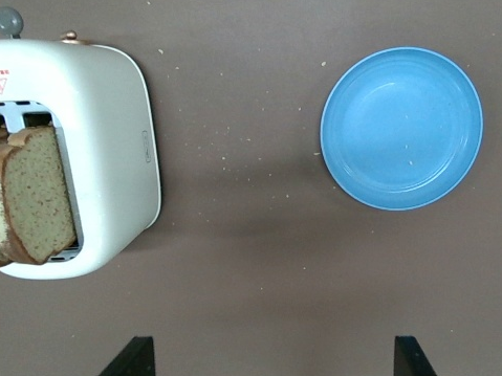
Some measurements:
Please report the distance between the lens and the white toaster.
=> 38.9 cm.
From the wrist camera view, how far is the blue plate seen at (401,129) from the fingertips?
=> 39.8 cm.
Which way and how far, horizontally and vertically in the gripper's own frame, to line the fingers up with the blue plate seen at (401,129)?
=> 13.5 cm to the right, then 10.9 cm up.
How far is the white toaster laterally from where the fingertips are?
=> 17.4 cm to the left.
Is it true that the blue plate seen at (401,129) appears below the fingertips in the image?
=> No.
